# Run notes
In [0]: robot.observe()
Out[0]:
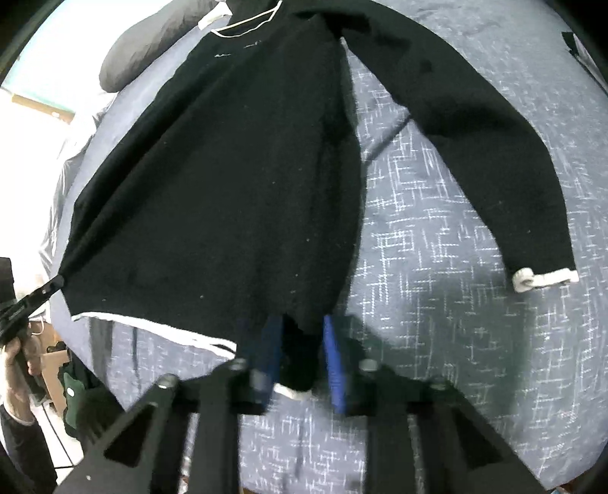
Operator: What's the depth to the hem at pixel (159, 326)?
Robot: 168 mm
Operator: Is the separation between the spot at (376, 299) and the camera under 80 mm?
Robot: no
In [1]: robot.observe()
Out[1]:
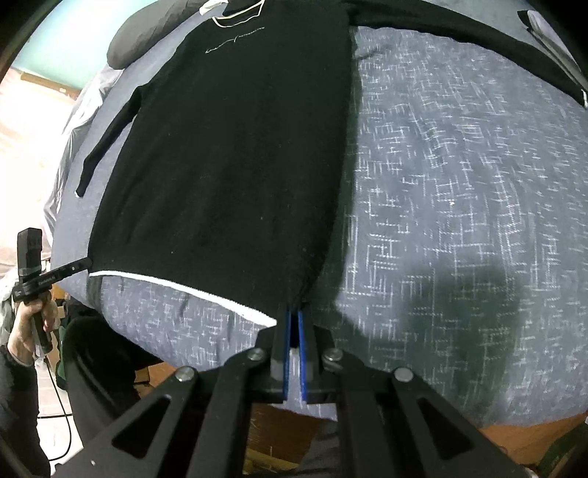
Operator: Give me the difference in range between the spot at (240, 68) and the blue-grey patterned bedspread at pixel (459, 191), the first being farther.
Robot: 103 mm
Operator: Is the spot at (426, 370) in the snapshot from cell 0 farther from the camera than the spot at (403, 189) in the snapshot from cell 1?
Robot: no
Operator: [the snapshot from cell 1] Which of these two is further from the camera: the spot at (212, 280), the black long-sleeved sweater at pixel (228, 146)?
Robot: the black long-sleeved sweater at pixel (228, 146)
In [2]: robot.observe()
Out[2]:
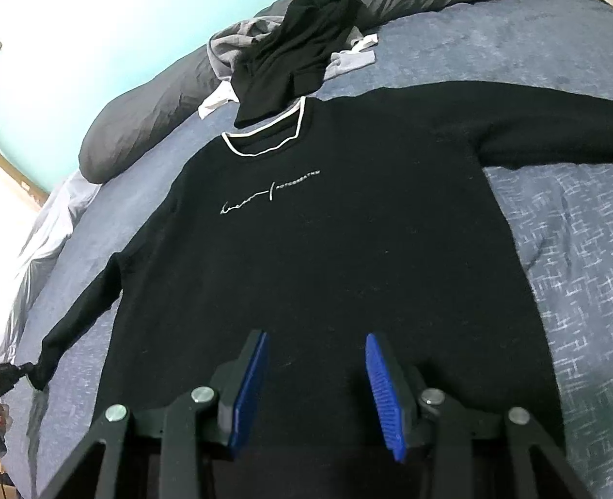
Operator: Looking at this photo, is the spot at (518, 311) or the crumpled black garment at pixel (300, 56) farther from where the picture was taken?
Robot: the crumpled black garment at pixel (300, 56)
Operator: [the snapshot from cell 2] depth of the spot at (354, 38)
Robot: 591 mm
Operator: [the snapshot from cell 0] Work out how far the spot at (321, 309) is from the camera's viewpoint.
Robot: 131 mm
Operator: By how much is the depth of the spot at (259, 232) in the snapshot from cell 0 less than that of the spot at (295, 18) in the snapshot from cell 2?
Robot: 390 mm
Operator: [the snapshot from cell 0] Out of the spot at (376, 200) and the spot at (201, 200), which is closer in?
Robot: the spot at (376, 200)
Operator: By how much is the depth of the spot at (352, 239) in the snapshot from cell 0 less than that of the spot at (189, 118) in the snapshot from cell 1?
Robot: 86 mm
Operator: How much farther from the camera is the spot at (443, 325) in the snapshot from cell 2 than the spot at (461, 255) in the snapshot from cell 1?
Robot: 47 mm
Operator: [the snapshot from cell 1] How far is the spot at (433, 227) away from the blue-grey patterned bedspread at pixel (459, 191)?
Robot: 34 mm
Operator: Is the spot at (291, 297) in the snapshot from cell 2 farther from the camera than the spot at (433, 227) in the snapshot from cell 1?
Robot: yes
